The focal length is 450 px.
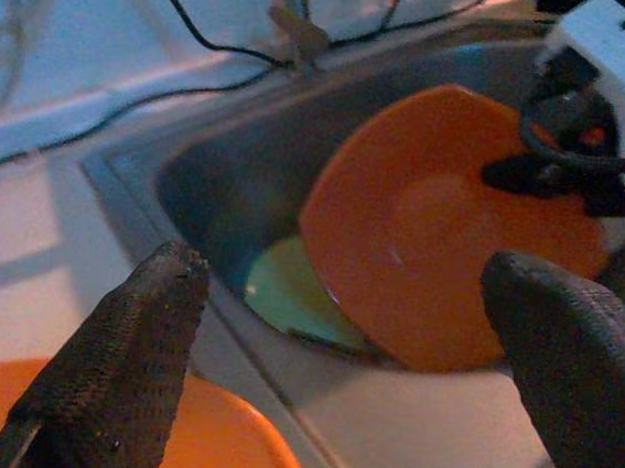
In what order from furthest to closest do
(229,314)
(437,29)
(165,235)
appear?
(437,29)
(165,235)
(229,314)

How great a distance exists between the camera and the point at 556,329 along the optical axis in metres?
0.075

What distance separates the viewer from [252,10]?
482 millimetres

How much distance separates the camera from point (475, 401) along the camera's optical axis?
0.501 feet

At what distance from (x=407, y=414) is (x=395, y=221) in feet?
0.722

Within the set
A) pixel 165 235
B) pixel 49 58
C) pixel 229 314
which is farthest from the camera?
pixel 49 58

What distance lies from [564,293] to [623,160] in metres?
0.178

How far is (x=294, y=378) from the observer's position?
0.174 meters

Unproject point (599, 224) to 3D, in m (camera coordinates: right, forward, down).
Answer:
(0.166, 0.261, -0.006)

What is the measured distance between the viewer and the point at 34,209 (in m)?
0.327

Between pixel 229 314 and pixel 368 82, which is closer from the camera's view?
pixel 229 314

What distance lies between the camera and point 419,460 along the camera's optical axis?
14.1 centimetres

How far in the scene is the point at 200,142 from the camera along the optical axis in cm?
41.2

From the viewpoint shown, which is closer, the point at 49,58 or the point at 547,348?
the point at 547,348

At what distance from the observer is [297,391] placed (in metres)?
0.169

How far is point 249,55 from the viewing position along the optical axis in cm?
50.0

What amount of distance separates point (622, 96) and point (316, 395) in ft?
0.633

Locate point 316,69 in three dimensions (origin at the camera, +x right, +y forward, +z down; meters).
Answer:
(0.005, 0.492, -0.180)

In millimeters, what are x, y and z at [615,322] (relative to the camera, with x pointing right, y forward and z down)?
(45, 67, 13)

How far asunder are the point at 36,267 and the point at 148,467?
24.3cm

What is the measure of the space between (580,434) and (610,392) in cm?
1.1

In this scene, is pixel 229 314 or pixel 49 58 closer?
pixel 229 314

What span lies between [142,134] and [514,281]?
39.1 cm
